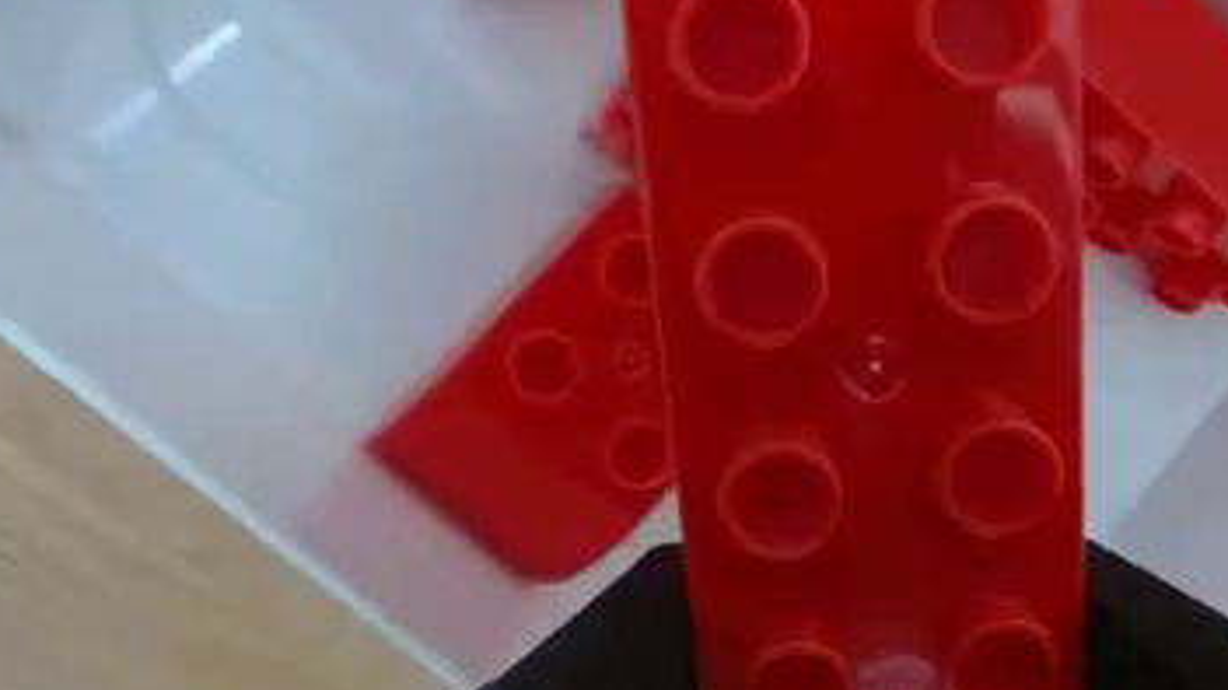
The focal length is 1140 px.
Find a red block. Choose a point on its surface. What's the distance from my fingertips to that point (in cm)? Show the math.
Where the fingertips would meet: pixel (855, 590), depth ~ 10.9 cm
Red block: pixel (851, 43), depth ~ 7.8 cm
Forward = object depth - fingertip depth = 7.8 - 10.9 = -3.1 cm
Right of the fingertips ~ -0.3 cm
Down from the fingertips ~ -4.3 cm
Total distance = sqrt(forward**2 + right**2 + down**2) = sqrt((-3.1)**2 + (-0.3)**2 + (-4.3)**2) = 5.3 cm
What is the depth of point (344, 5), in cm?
14.5
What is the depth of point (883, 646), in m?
0.09
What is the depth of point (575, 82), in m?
0.15
